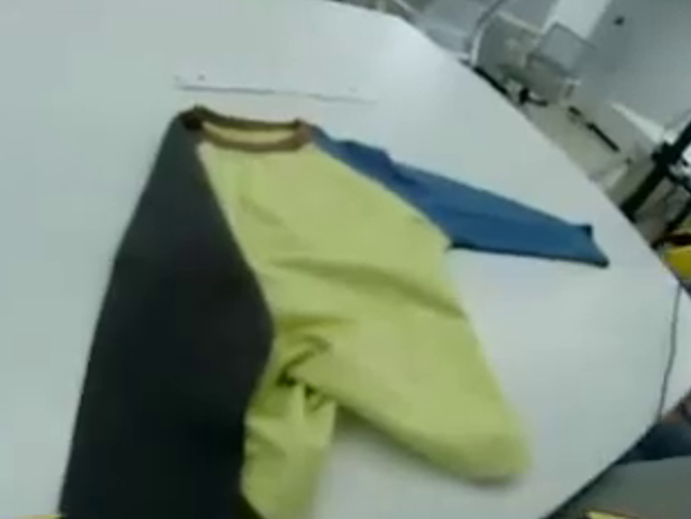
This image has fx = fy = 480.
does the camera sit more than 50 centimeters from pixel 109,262 No
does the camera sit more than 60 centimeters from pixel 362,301 No
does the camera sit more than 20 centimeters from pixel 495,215 Yes
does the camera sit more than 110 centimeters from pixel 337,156 No
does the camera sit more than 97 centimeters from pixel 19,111 No
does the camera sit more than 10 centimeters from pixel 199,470 Yes
